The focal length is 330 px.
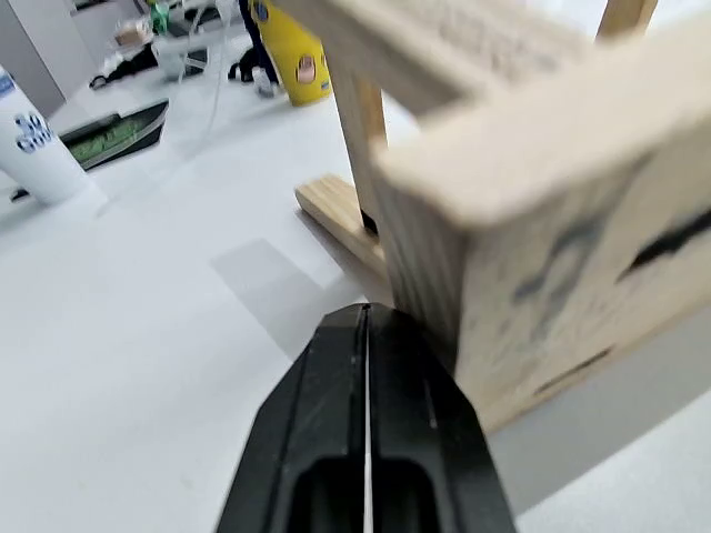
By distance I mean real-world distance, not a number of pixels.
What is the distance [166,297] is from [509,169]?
0.270m

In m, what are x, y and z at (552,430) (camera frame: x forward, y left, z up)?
(0.140, -0.079, -0.058)

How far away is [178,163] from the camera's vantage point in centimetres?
44.1

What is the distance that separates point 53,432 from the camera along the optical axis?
0.643 ft

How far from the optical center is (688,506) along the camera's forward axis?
0.115 metres

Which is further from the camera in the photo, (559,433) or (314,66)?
(314,66)

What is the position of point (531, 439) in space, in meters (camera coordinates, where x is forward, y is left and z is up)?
(0.140, -0.070, -0.061)

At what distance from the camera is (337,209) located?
0.816 ft

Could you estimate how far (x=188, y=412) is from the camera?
0.607 ft

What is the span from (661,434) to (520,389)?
70 millimetres

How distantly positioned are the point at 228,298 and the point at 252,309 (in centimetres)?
2.7

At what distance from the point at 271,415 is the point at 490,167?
56 millimetres

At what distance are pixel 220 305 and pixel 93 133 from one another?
64.6cm

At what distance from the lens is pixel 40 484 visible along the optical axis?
17.5 centimetres

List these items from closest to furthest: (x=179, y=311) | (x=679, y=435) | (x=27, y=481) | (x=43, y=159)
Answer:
(x=679, y=435) → (x=27, y=481) → (x=179, y=311) → (x=43, y=159)

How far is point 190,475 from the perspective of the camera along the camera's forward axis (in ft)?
0.528

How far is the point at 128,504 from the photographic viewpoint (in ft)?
0.520

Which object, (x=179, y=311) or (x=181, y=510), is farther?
(x=179, y=311)

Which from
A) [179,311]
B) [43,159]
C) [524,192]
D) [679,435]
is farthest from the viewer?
[43,159]

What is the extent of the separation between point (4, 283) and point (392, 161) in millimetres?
450

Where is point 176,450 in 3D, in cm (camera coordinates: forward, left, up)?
(17.2, 9.5, -8.1)

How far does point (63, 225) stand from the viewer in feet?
1.275

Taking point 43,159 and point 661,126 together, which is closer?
point 661,126
